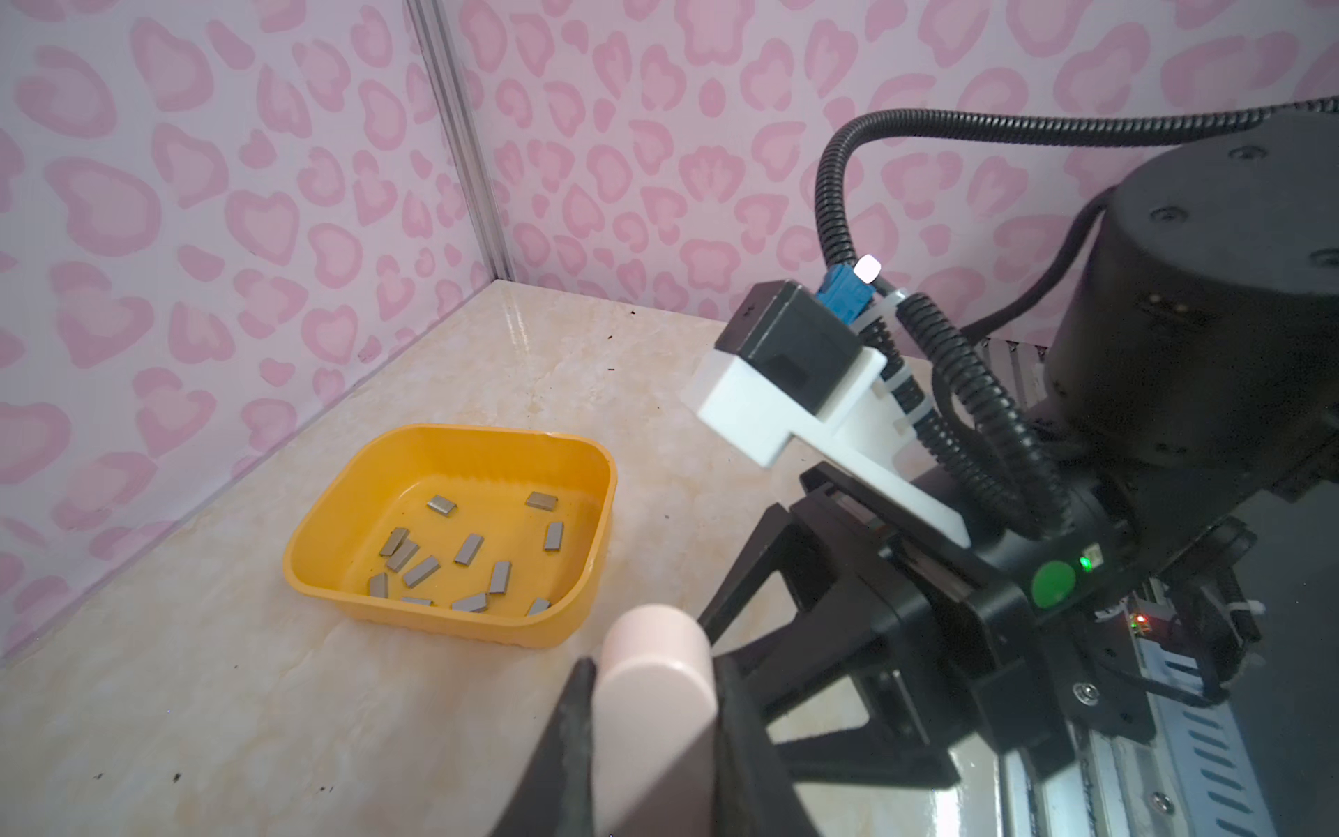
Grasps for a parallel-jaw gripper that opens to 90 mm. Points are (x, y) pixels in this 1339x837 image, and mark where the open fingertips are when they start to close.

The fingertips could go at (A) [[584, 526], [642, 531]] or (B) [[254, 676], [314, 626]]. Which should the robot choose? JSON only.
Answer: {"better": "A", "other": "finger_hits_object"}

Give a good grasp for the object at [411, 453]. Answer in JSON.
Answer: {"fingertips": [[370, 662], [417, 587]]}

